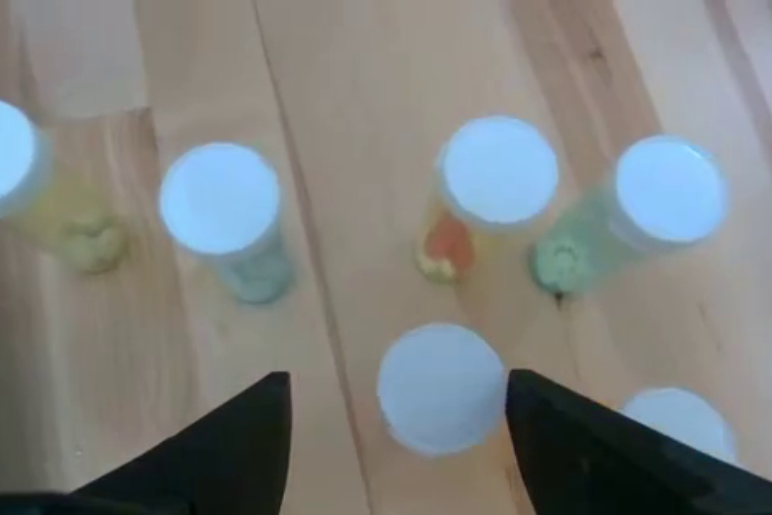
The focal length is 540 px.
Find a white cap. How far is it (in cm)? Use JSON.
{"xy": [442, 380], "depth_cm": 11.2}
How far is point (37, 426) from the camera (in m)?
0.165
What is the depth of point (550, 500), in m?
0.088
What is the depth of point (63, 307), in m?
0.173
